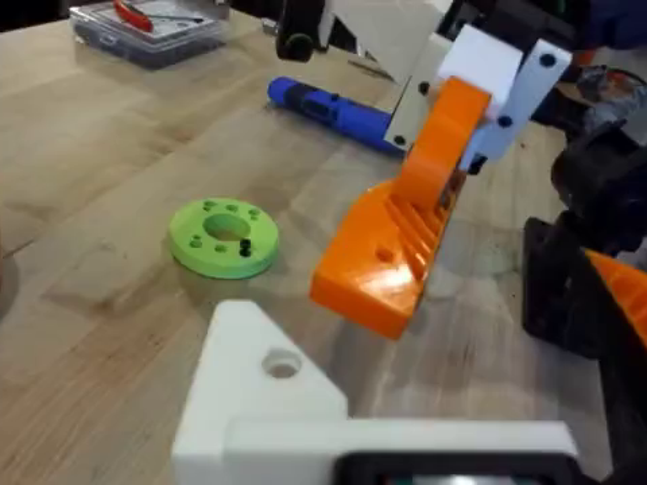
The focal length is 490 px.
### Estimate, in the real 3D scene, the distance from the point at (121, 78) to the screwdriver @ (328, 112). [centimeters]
26.1cm.

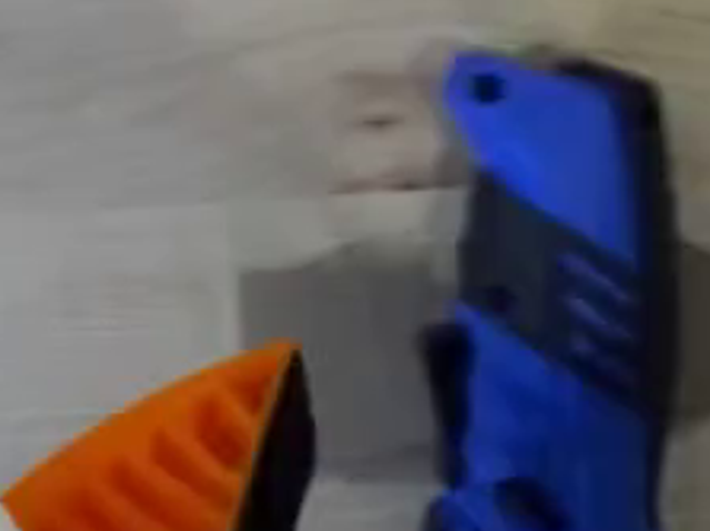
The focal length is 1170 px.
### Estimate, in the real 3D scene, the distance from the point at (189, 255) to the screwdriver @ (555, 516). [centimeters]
10.3cm.

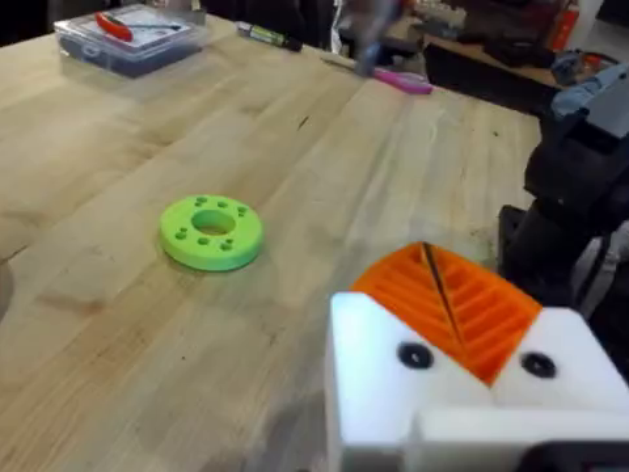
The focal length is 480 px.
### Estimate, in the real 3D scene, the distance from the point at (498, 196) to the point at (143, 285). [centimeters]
45.5cm.

